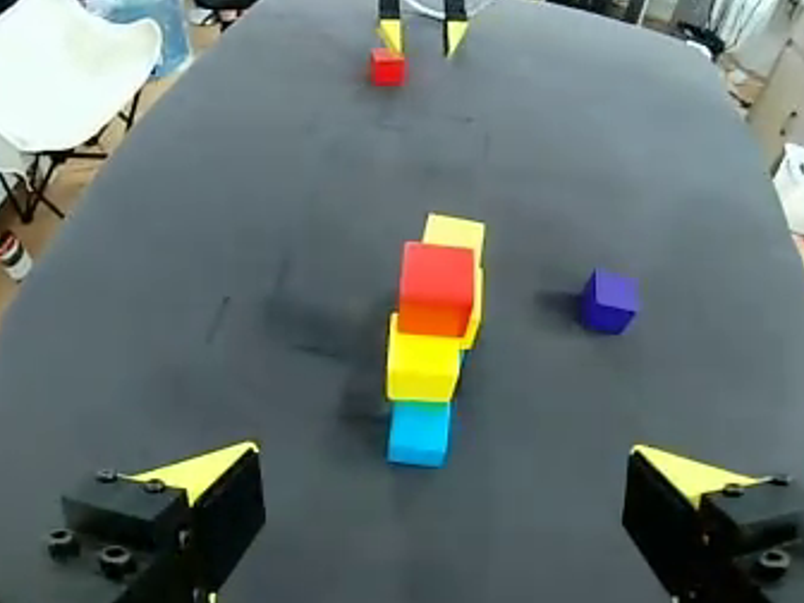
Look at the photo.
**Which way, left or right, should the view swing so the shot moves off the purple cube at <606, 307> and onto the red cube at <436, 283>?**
Left.

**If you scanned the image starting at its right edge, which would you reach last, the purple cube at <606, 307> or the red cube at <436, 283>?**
The red cube.

